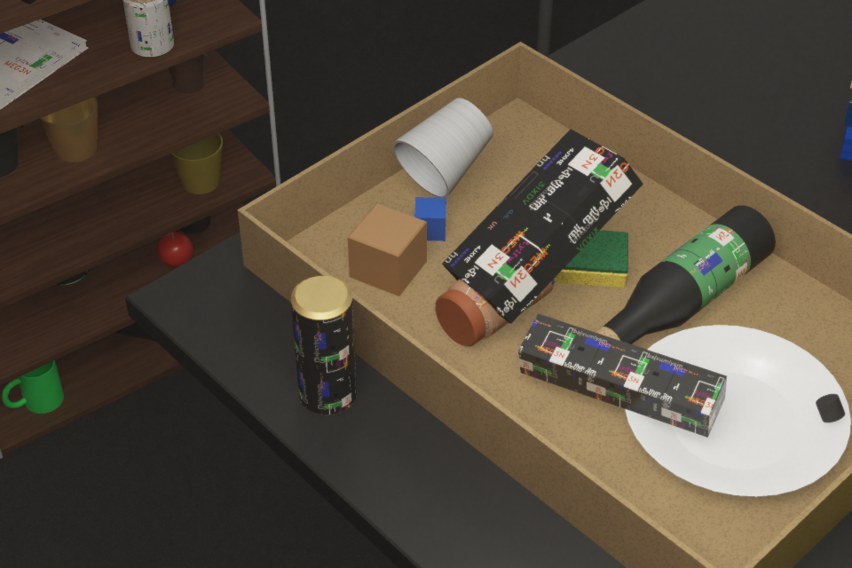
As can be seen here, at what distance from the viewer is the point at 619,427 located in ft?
4.43

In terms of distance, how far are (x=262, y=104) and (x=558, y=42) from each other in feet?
3.62

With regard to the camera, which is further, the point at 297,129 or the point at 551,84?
the point at 297,129

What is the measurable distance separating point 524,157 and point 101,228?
3.191 ft

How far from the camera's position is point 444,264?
1.42 metres

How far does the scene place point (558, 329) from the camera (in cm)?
135.0

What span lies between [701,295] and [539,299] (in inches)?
6.05

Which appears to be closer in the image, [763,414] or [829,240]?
[763,414]

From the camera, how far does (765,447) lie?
1.33 meters

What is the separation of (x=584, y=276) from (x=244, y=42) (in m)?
1.95

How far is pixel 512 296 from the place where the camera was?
136.7cm

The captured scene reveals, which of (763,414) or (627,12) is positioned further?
(627,12)

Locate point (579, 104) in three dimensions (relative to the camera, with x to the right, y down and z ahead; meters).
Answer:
(0.166, -0.195, 1.620)

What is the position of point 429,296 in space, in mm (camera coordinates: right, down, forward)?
(4, 13, 1468)

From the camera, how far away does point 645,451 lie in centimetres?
133.1

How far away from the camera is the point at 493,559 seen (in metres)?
1.25

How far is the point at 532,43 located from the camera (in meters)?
3.27

